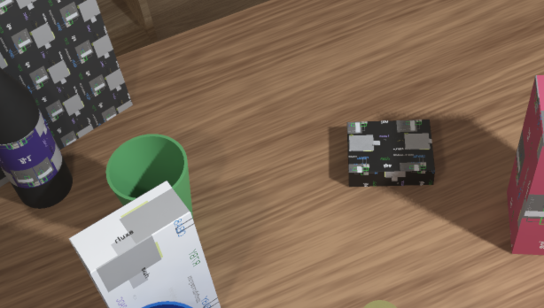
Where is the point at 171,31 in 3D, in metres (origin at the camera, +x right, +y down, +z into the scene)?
(-0.233, -0.285, 1.911)

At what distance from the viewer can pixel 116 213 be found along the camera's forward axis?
25.87 inches

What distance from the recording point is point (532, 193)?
2.343 feet

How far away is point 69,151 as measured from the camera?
0.924 m

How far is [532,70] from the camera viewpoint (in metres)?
0.933

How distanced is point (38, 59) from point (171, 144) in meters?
0.165

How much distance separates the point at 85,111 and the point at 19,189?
0.379 feet

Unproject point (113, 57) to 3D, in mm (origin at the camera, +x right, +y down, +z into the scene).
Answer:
(-171, -105, 888)

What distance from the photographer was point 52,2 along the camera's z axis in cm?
79.1

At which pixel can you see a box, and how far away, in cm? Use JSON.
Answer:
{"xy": [390, 153], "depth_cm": 84.9}

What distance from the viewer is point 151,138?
0.796 m

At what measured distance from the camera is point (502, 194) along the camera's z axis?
2.758 feet

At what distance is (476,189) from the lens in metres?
0.846
